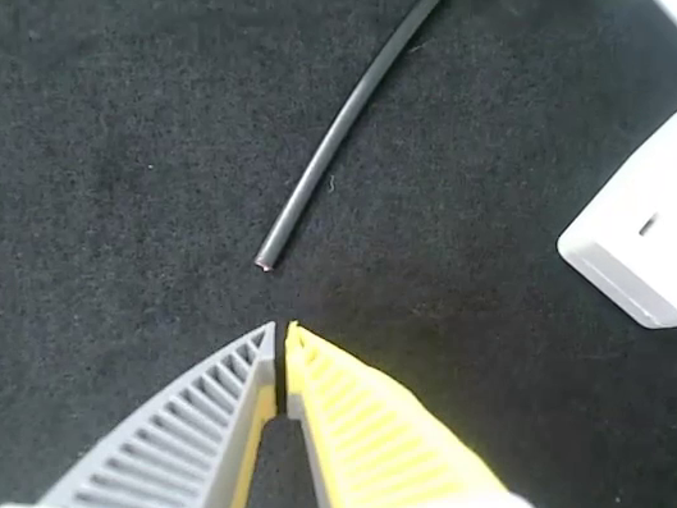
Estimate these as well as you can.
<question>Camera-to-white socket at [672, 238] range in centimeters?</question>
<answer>11.9 centimetres</answer>
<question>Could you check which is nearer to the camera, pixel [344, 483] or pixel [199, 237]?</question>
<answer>Pixel [344, 483]</answer>
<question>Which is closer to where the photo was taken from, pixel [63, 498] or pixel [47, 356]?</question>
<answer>Pixel [63, 498]</answer>
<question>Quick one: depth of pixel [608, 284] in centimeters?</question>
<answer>13.1 centimetres</answer>
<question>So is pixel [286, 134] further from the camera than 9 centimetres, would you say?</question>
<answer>Yes</answer>
